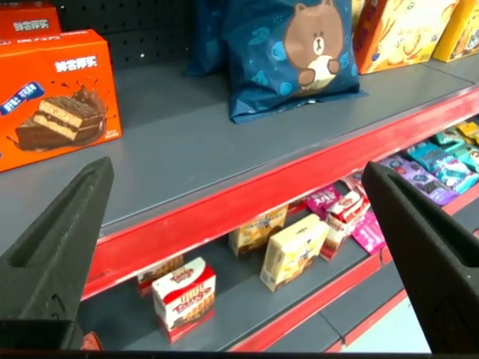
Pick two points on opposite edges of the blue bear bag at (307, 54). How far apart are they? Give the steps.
Real size ≈ 15.4 cm
Edge pixels: (229, 61), (352, 50)
Size in the image = √((352 - 229)² + (61 - 50)²) = 123 px
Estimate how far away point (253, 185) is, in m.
0.33
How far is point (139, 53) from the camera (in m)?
0.52
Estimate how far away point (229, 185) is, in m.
0.31
